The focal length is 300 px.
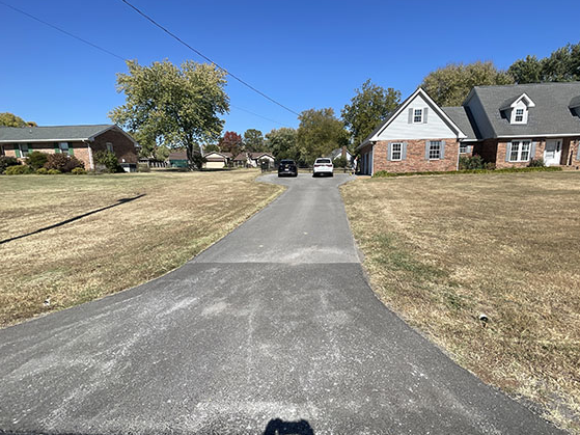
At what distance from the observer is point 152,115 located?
38.0m

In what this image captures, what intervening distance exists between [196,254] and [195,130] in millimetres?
37041

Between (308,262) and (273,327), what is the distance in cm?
251

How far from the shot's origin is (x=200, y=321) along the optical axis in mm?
3839

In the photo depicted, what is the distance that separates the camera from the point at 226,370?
9.40 feet

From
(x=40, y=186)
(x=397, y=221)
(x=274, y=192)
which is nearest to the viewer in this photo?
(x=397, y=221)

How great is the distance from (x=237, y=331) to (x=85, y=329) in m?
1.89

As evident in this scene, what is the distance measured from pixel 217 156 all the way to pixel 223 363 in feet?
261

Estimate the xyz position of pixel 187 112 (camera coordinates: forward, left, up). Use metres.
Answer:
(37.86, 12.25, 12.45)

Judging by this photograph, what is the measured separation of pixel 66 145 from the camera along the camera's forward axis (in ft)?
120

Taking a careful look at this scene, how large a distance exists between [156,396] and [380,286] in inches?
133

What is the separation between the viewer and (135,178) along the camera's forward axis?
26913 mm

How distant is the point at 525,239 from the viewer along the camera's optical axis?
694cm

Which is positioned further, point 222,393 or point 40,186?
point 40,186

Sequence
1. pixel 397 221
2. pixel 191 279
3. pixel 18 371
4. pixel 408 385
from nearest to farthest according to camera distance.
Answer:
pixel 408 385
pixel 18 371
pixel 191 279
pixel 397 221

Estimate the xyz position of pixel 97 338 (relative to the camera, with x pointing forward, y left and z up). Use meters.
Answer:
(3.52, 2.23, -1.42)

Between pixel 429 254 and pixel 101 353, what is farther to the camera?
pixel 429 254

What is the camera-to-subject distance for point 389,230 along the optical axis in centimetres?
827

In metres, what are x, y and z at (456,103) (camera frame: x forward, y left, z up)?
(44.71, -24.63, 16.70)

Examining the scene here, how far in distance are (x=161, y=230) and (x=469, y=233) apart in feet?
28.4

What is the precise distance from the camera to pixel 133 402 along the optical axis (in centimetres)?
251

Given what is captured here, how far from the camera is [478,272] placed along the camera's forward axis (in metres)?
5.07

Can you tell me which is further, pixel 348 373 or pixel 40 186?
pixel 40 186
